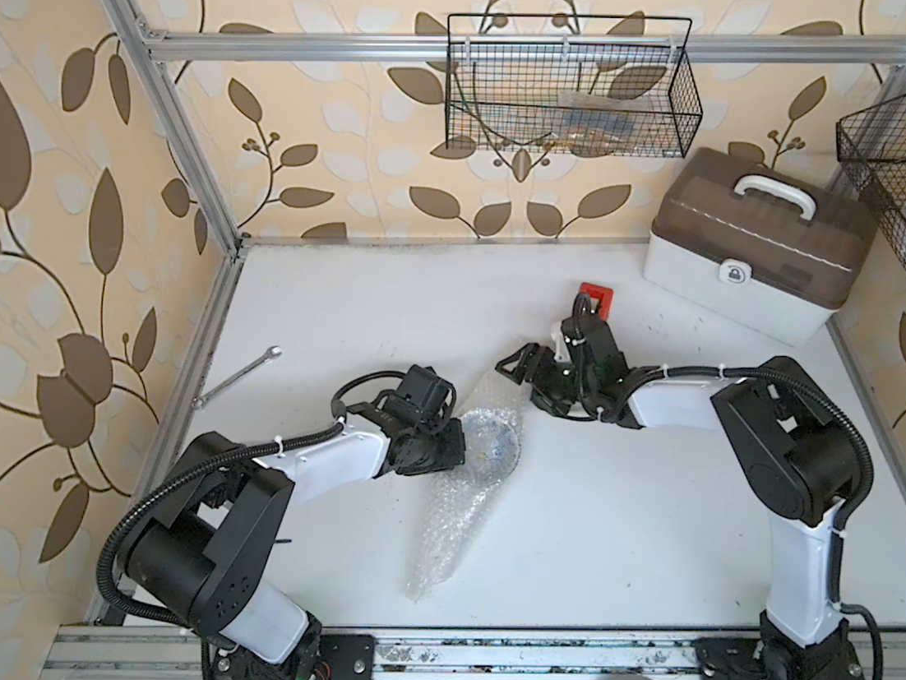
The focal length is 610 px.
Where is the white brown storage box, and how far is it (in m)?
(772, 251), 0.931 m
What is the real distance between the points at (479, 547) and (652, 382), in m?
0.350
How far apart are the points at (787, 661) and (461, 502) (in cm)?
41.0
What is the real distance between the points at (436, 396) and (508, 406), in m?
0.195
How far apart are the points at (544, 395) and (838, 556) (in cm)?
41.8
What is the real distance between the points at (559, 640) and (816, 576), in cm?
34.1
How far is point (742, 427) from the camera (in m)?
0.539
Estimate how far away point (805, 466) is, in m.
0.527
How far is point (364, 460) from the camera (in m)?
0.618
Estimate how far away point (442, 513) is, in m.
0.814
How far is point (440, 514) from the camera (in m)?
0.813
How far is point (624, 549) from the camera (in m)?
0.847
